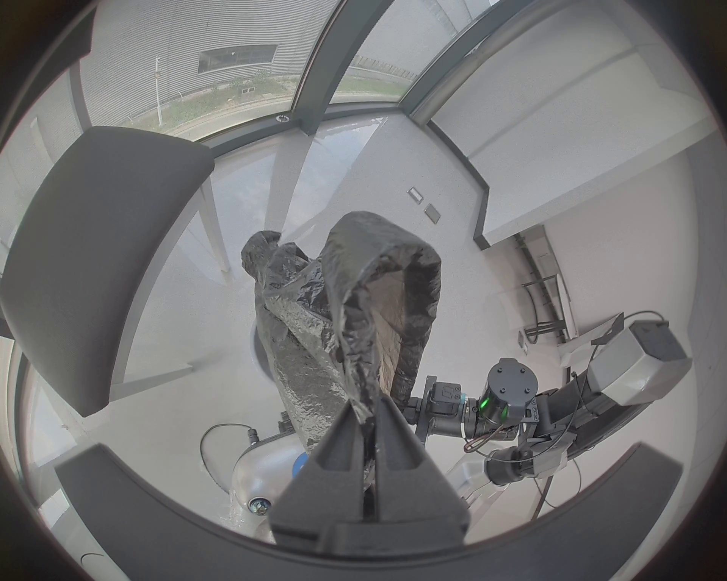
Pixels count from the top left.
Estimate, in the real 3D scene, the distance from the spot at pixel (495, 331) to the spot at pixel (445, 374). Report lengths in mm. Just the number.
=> 689
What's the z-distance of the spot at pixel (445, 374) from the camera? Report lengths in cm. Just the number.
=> 90.0
